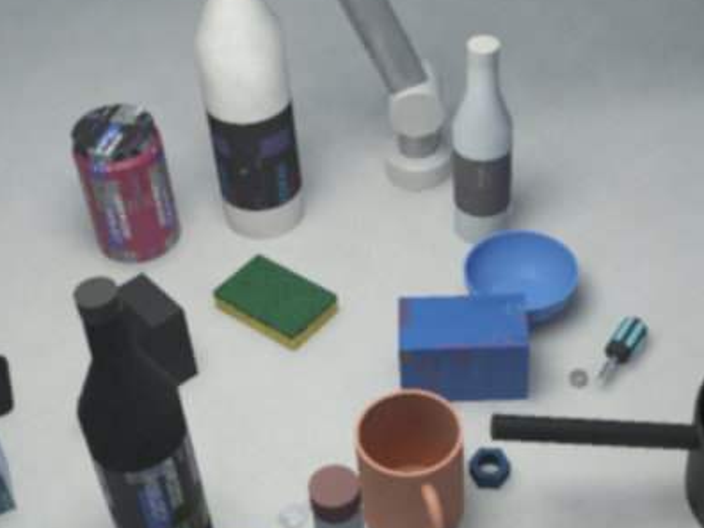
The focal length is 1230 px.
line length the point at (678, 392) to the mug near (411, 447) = 261 mm
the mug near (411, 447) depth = 1068 mm
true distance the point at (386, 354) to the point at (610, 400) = 218 mm
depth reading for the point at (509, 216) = 1288 mm
